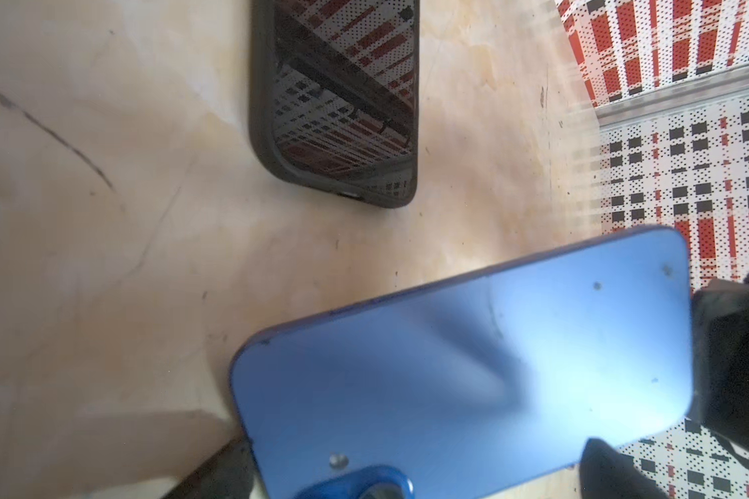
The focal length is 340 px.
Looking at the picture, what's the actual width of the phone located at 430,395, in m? 0.072 m
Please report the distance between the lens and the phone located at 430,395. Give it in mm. 103 mm
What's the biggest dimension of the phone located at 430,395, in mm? 145 mm
